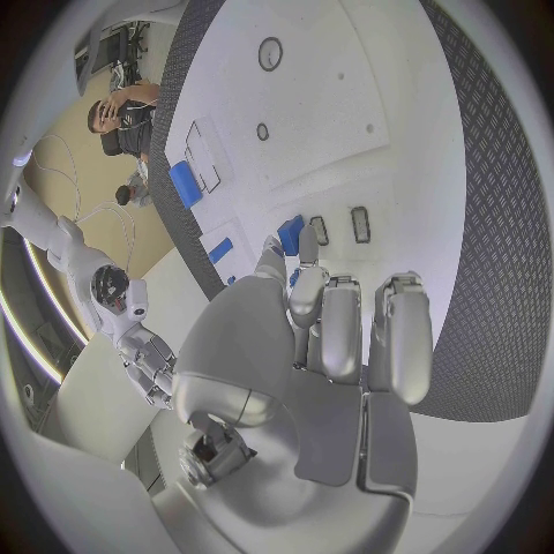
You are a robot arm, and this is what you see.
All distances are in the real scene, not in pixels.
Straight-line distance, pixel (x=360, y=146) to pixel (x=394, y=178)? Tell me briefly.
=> Just about 1 in.
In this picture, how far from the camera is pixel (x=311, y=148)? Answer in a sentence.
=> The depth is 4 in.
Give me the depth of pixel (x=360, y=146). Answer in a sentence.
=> Pixel (x=360, y=146) sits about 3 in away.
